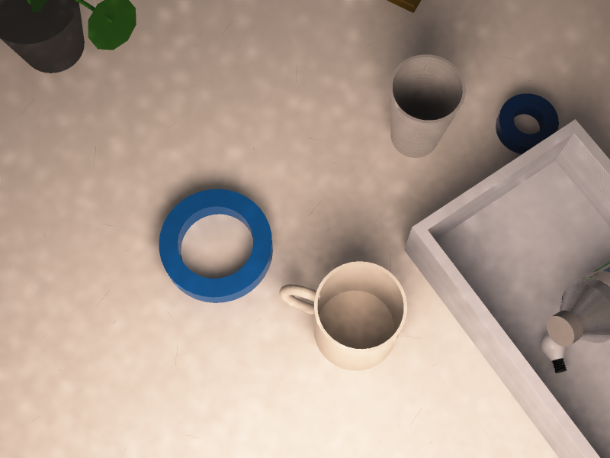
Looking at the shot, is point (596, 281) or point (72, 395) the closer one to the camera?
point (596, 281)

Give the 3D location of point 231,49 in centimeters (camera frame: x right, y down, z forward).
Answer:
(-8.2, -20.0, 99.6)

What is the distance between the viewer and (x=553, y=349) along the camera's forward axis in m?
0.863

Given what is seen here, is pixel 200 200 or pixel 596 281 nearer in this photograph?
pixel 596 281

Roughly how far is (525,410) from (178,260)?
0.370m

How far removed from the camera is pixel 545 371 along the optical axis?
0.878m

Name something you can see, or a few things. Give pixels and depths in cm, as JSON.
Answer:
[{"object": "mug", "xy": [354, 314], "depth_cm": 89.6}, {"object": "cup", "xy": [423, 99], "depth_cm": 93.5}]

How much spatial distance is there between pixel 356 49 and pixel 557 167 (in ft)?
0.831

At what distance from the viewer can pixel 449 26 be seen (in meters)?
1.003

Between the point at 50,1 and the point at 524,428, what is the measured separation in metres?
0.637

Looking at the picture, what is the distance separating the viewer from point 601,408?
0.867 m

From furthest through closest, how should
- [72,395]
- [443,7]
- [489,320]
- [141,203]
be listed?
[443,7] → [141,203] → [72,395] → [489,320]

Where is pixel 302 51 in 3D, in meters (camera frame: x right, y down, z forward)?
(-0.003, -0.197, 0.994)

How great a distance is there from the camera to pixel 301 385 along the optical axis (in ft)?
2.881

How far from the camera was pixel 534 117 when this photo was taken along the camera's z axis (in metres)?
0.966

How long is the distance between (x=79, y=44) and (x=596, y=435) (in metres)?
0.668

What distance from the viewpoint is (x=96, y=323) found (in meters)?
0.899

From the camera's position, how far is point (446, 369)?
882 millimetres
